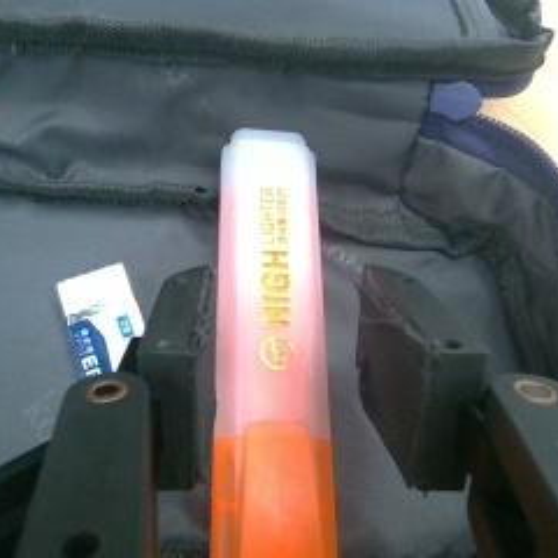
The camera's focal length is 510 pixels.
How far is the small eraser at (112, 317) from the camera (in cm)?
11.7
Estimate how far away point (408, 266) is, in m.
0.144
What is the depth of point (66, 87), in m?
0.140
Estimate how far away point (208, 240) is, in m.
0.142
